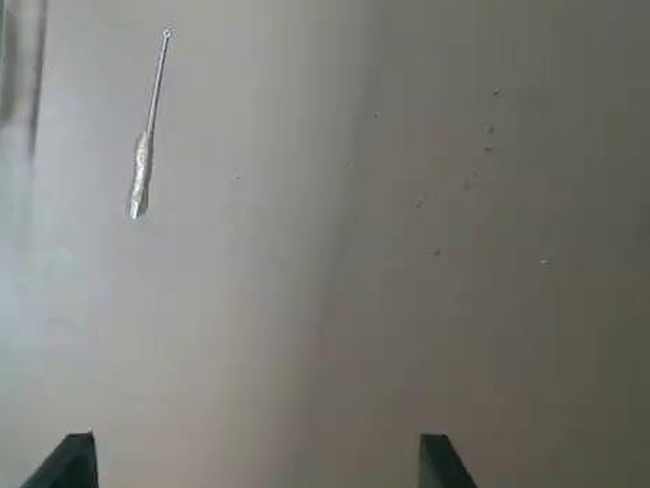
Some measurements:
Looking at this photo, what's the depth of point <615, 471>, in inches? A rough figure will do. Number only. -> 25
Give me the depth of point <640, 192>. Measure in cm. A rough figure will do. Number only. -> 58
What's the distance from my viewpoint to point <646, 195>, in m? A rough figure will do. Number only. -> 0.58
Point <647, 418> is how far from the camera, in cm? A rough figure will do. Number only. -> 62
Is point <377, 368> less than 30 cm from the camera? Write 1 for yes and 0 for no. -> 0
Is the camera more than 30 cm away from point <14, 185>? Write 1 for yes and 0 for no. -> 1
